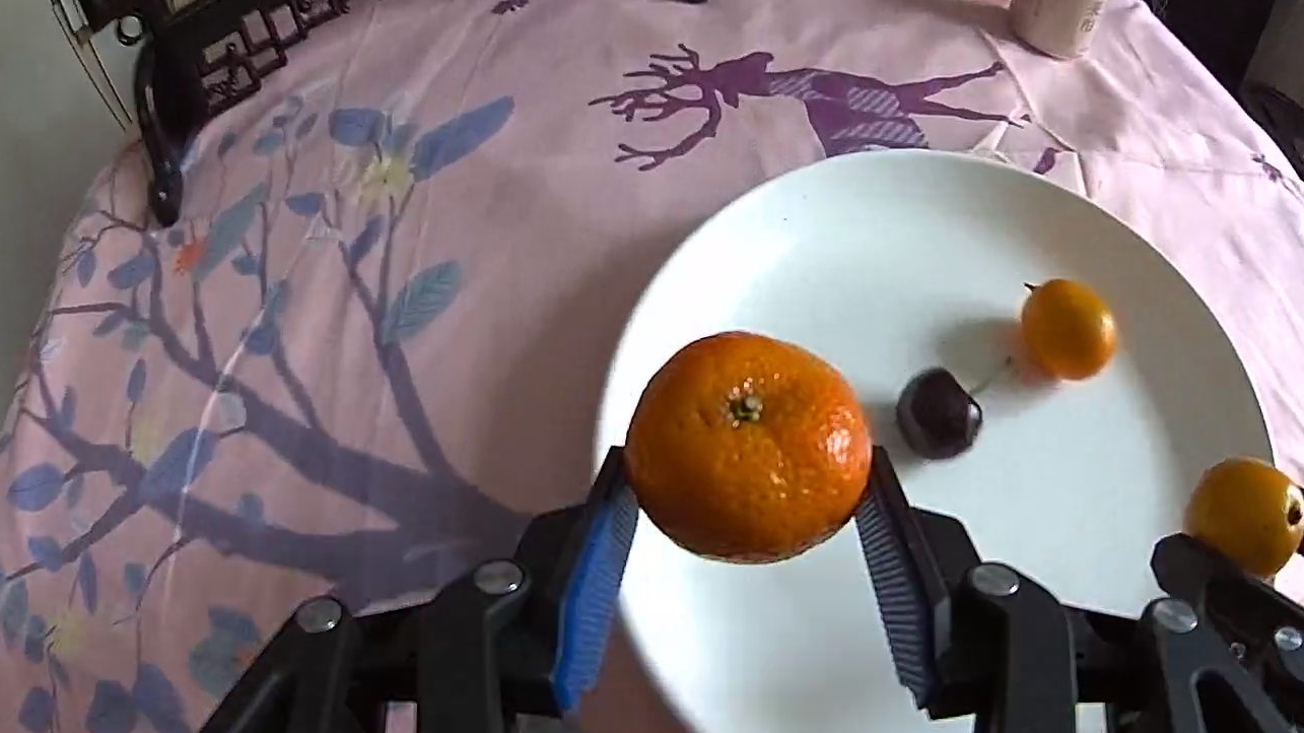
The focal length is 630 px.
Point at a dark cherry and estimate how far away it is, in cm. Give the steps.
Location: (938, 415)
Edge pixels: (908, 445), (964, 389)
Apparent span = sqrt((964 - 908)**2 + (445 - 389)**2) = 79 px
True span ~ 2.6 cm
Distance = focal length * true span / apparent span = 630 * 2.6 / 79 = 20.7 cm
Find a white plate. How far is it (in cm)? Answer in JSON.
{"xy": [893, 264], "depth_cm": 24.3}
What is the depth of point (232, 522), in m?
0.172
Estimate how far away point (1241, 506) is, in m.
0.110
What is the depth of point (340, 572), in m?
0.170
